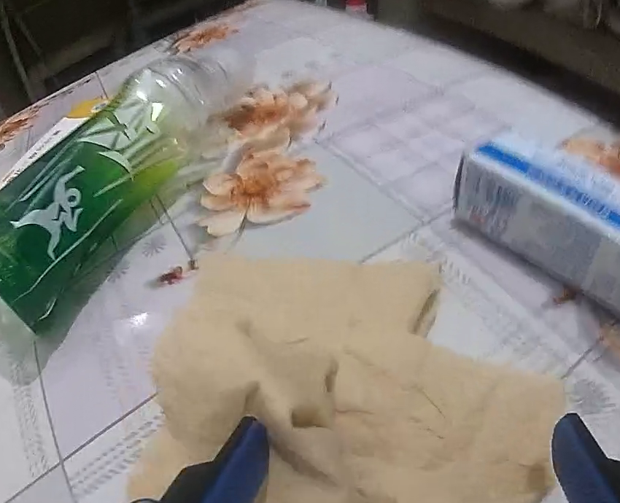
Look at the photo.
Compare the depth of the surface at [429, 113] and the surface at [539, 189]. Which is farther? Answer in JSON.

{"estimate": "surface at [429, 113]"}

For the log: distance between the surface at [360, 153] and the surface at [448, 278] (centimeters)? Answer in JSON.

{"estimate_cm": 10.5}

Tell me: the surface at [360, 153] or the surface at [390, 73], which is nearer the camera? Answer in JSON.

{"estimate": "surface at [360, 153]"}

